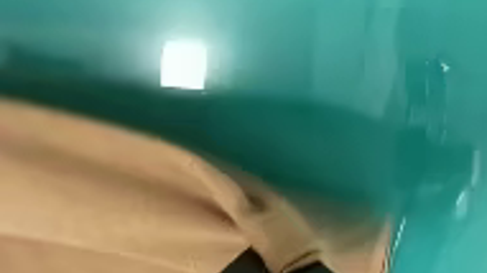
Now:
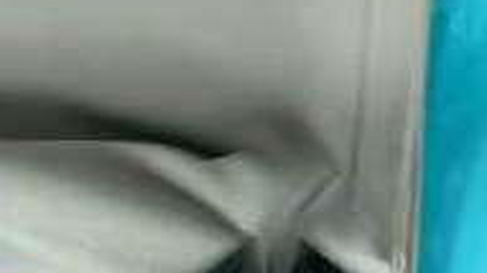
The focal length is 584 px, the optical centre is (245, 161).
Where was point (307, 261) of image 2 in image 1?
on the gripper
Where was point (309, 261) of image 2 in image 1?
on the gripper
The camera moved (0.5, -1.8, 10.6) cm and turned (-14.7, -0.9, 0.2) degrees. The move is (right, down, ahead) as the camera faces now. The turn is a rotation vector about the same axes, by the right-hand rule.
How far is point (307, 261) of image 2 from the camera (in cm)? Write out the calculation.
In image 1: it moves with the camera, so can't triangulate
Estimated depth ≈ 14.4 cm
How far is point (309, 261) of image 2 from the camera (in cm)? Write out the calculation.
In image 1: it moves with the camera, so can't triangulate
Estimated depth ≈ 14.3 cm
